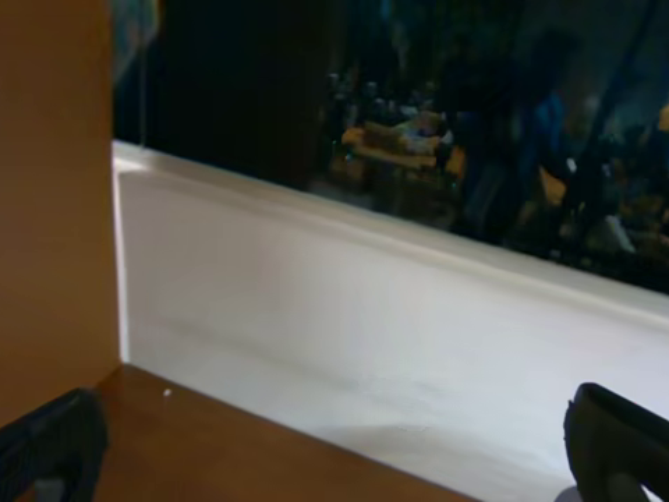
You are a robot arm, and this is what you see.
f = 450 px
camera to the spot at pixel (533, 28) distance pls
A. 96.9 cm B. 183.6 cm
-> A. 96.9 cm
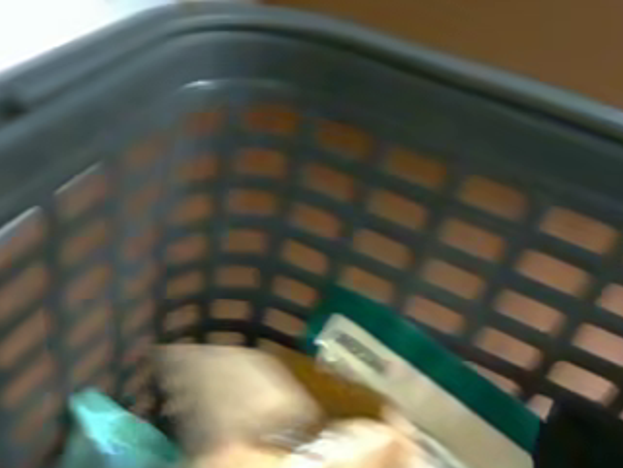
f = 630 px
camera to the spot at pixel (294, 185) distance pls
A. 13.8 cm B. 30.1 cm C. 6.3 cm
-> B. 30.1 cm
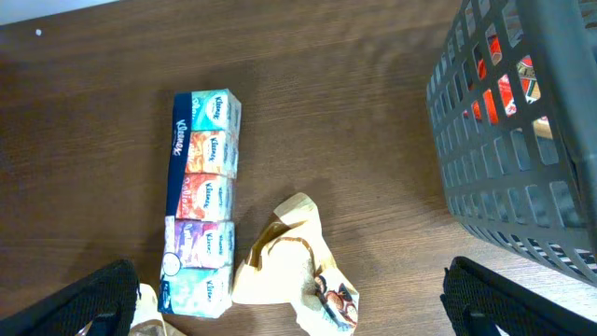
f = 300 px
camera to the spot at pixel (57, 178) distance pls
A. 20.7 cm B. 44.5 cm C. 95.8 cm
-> B. 44.5 cm
